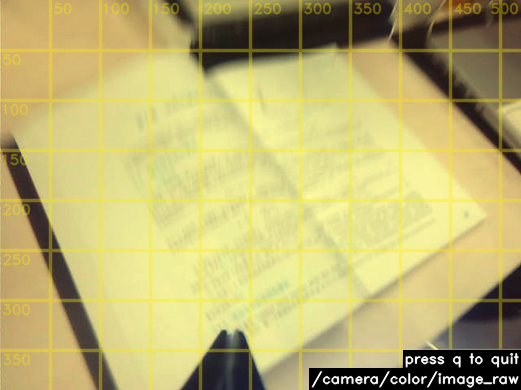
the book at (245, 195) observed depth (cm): 26.4
